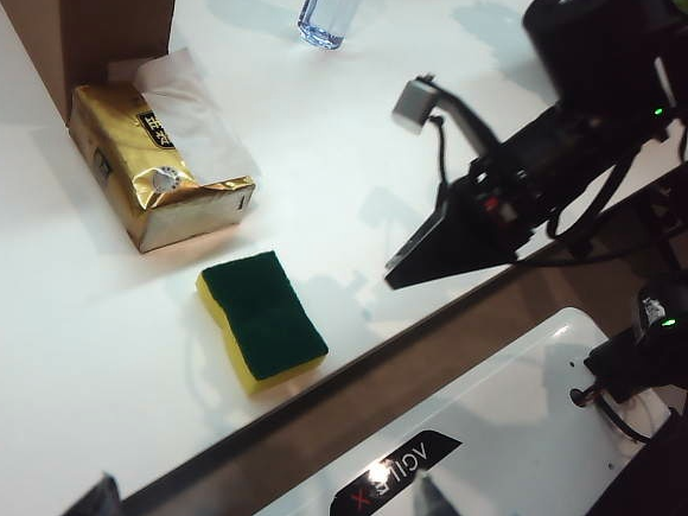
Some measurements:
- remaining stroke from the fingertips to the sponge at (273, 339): 28.0 centimetres
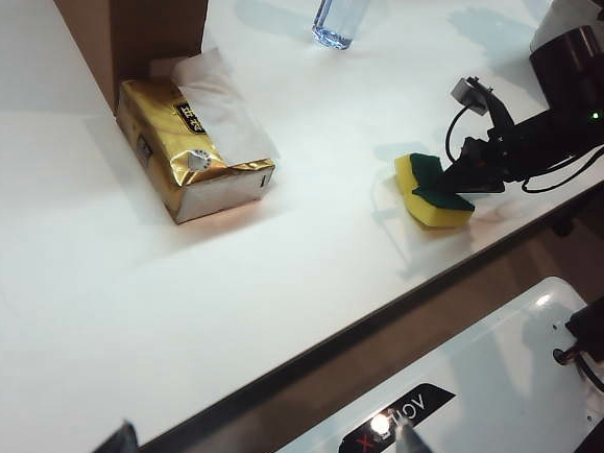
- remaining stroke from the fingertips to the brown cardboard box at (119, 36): 39.5 centimetres
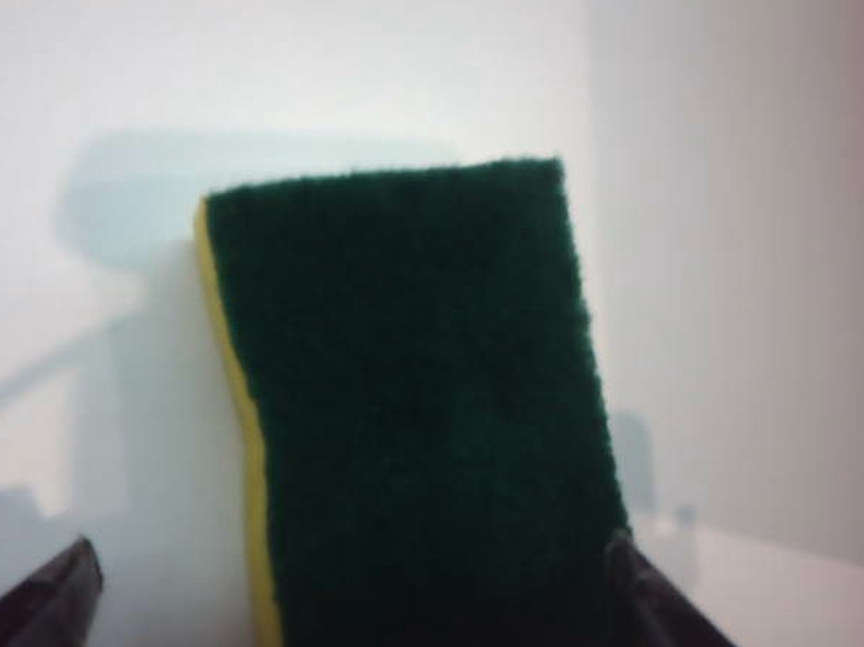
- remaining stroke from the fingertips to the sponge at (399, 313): 3.5 centimetres
